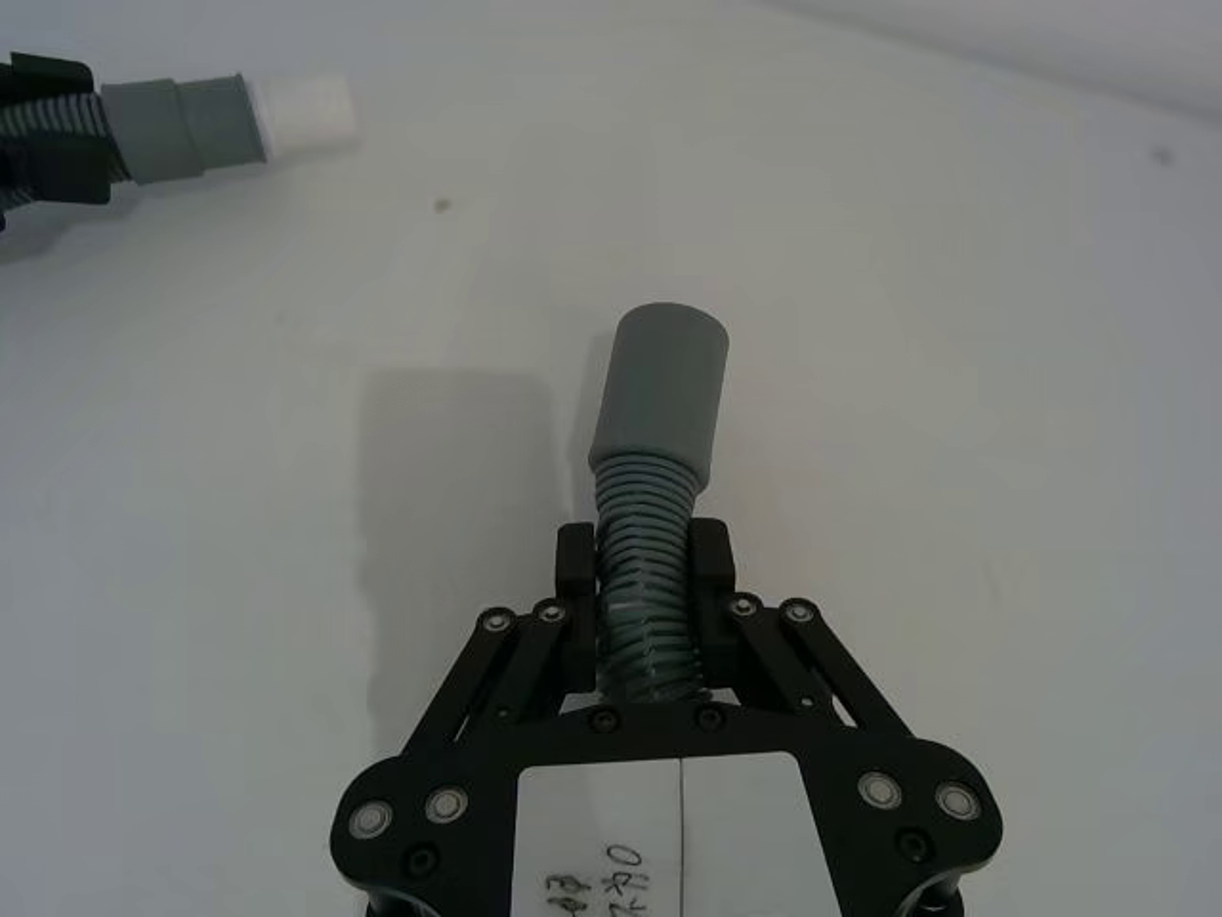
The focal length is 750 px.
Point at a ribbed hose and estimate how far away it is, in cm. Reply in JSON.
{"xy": [642, 491], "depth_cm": 16.8}
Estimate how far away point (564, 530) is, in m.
0.17
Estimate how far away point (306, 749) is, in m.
0.16
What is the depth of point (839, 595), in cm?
19.1
